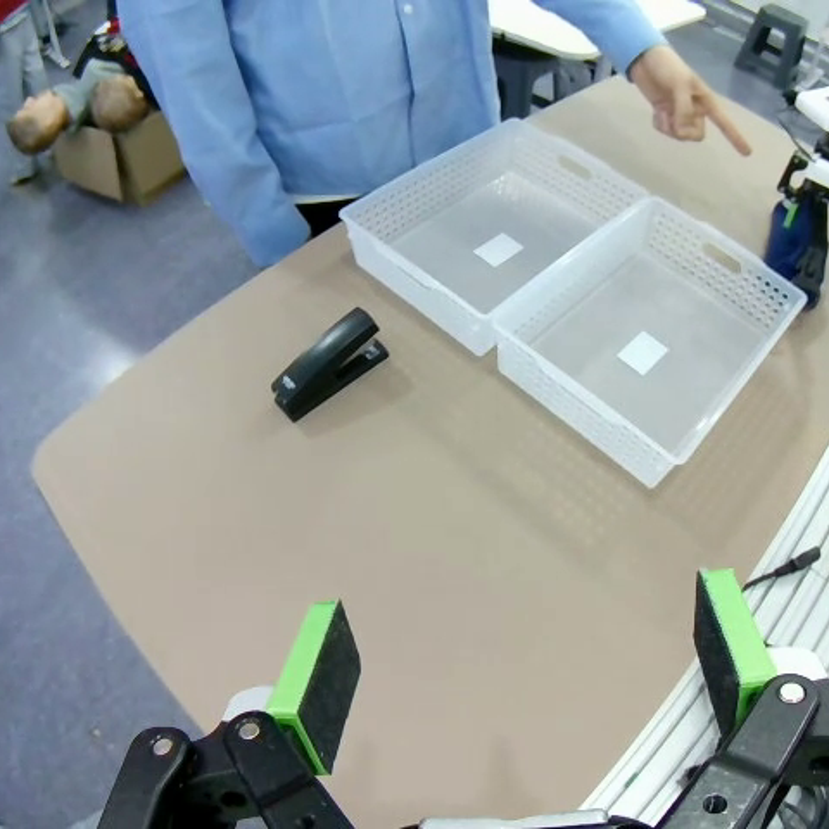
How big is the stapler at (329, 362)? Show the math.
Real span ~ 11.9 cm
Endpoints: (275, 403), (378, 327)
Apparent span = sqrt((378 - 275)**2 + (403 - 327)**2) = 128 px
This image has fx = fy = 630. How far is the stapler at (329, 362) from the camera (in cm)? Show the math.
Depth = focal length * real span / apparent span = 630 * 11.9 / 128 = 58.6 cm
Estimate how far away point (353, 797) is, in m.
0.41
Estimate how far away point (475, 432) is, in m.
0.59
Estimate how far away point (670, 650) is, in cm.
48.8
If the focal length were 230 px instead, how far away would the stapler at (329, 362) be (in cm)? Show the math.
Depth = focal length * real span / apparent span = 230 * 11.9 / 128 = 21.4 cm
